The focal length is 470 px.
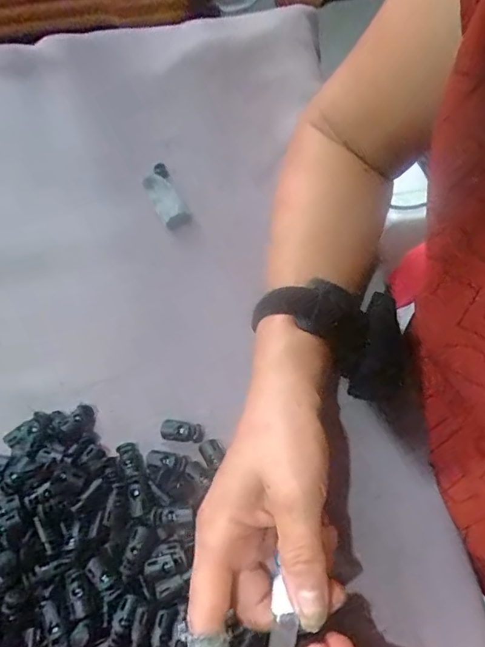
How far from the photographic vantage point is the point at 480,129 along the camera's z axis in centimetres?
19.2

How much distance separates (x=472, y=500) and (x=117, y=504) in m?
0.220

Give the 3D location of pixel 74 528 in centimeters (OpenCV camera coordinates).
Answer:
(-10.6, 12.9, 29.7)

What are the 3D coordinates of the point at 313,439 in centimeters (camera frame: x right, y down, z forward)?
(3.7, 6.1, 24.8)

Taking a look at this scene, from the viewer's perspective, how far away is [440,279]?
0.728 feet

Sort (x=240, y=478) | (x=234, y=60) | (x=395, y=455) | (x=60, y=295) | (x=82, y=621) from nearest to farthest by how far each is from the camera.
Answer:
(x=240, y=478), (x=82, y=621), (x=395, y=455), (x=60, y=295), (x=234, y=60)

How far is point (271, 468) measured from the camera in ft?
0.775

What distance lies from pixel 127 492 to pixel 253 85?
14.52 inches

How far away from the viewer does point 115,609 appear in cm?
27.9

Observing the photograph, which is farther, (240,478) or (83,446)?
(83,446)

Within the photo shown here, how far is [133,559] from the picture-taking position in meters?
0.285

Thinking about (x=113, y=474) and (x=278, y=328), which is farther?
(x=113, y=474)

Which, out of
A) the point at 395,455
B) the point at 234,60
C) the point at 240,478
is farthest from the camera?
the point at 234,60

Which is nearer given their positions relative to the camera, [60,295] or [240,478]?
[240,478]

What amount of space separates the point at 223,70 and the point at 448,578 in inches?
17.32

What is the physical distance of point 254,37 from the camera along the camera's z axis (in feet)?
1.443

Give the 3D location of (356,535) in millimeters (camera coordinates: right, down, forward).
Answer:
(73, 136, 304)

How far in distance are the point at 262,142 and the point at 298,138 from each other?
123 millimetres

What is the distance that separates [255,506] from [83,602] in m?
0.132

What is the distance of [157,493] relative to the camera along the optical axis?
308 millimetres

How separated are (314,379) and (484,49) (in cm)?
17.4

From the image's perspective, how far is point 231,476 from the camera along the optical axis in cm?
24.1

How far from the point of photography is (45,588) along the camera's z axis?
0.932ft
